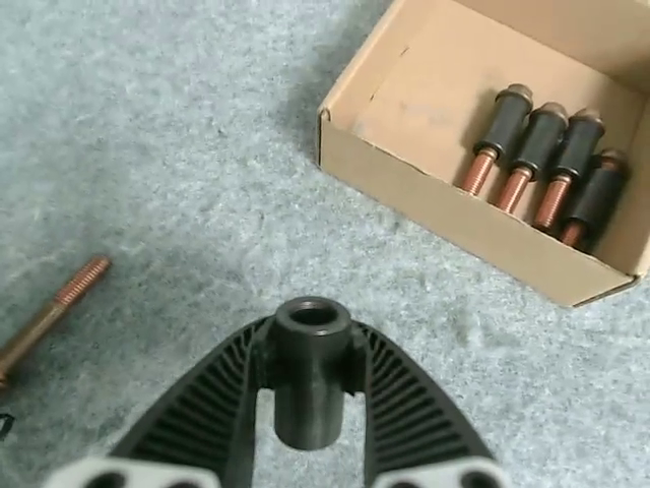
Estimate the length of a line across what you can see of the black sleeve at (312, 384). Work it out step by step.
Real size ≈ 4.1 cm
Edge pixels: (310, 451), (315, 297)
Apparent size = √((315 − 310)² + (451 − 297)²) = 154 px
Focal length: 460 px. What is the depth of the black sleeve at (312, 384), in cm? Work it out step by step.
Depth = focal length × real size ÷ apparent size = 460 × 4.1 ÷ 154 = 12.2 cm
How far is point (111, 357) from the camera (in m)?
0.208
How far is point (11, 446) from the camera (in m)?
0.192
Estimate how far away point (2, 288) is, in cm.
21.5
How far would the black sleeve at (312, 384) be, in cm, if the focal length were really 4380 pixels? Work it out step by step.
Depth = focal length × real size ÷ apparent size = 4380 × 4.1 ÷ 154 = 116.6 cm
